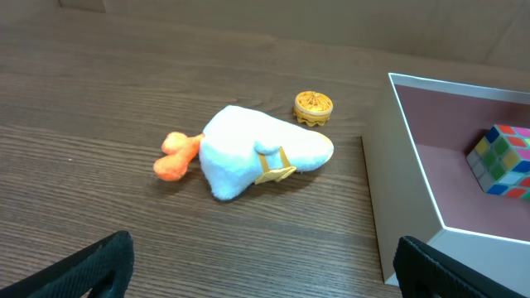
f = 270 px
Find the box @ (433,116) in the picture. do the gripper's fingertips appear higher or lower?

Lower.

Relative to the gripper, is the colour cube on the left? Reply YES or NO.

NO.

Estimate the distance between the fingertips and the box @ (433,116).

About 32.2 centimetres.

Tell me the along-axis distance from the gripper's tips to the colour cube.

About 18.5 centimetres.

